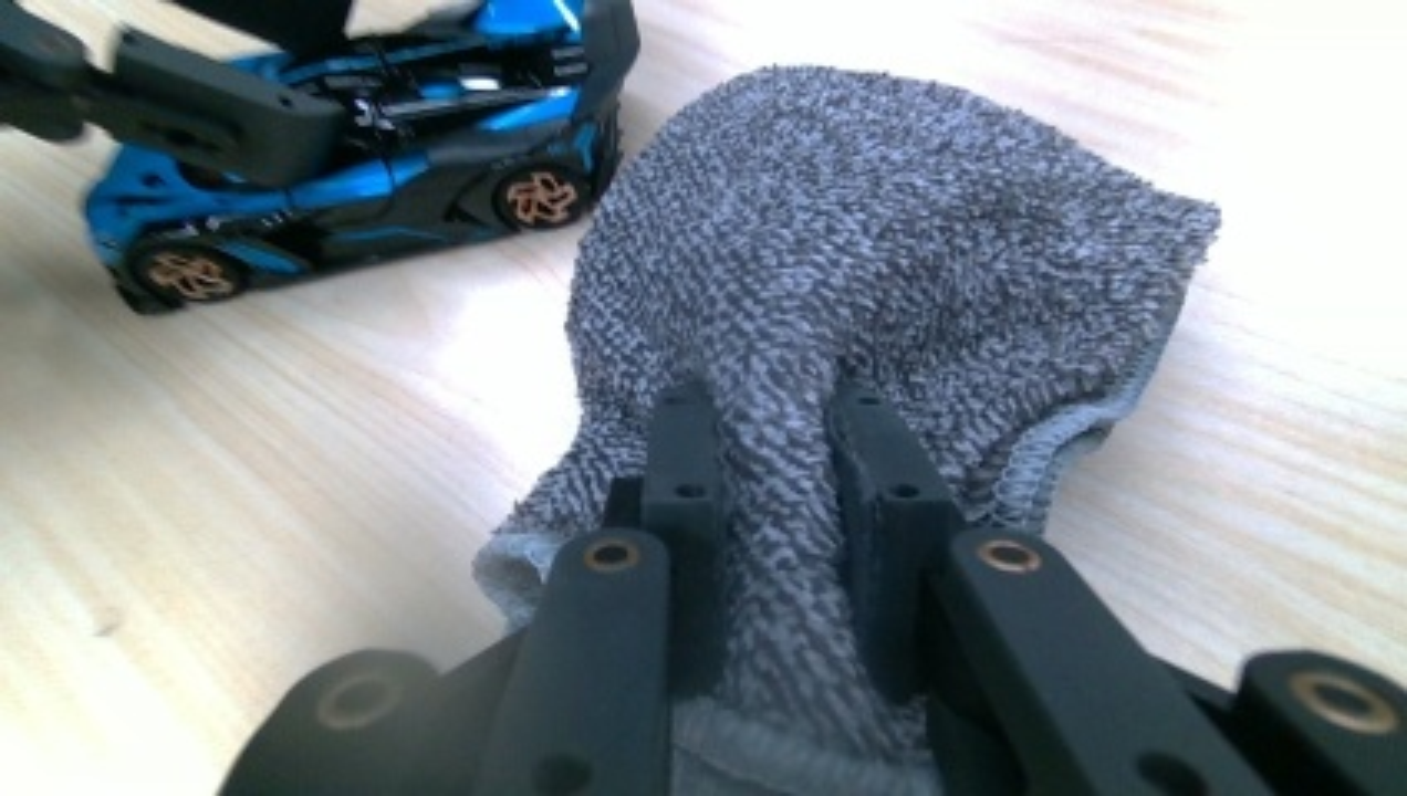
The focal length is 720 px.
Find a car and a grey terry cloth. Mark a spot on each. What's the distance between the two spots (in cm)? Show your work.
Car: at (436, 124), depth ≈ 17.1 cm
Grey terry cloth: at (857, 227), depth ≈ 11.0 cm
Gap in the image plane ≈ 9.5 cm
Depth gap = 17.1 − 11.0 = 6.1 cm
Total distance = √(gap in the image plane² + depth gap²) = √(9.5² + 6.1²) = 11.3 cm
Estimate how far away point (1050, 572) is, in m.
0.066
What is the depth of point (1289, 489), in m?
0.138
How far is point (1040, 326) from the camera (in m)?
0.112
